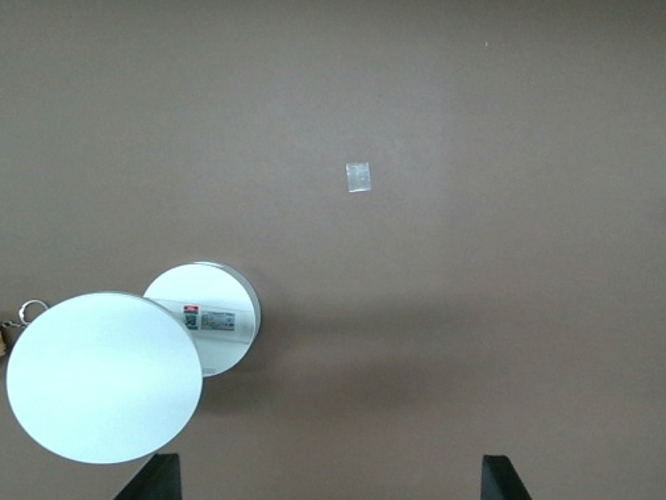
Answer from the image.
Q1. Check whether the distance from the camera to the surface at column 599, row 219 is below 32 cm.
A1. No

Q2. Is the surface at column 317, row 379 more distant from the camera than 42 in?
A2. No

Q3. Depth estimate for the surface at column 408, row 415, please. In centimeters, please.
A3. Approx. 56.2 cm

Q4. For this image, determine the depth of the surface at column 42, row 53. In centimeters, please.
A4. Approx. 53.6 cm

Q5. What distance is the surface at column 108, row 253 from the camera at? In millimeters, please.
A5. Approx. 548 mm

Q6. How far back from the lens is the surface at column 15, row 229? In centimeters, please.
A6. Approx. 54.6 cm

